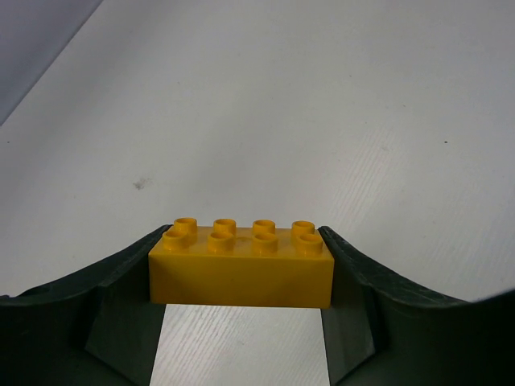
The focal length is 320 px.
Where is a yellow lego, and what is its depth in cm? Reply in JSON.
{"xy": [220, 264], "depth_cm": 10.7}
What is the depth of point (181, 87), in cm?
40.2
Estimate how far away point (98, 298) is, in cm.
7.5
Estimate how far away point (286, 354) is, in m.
0.28
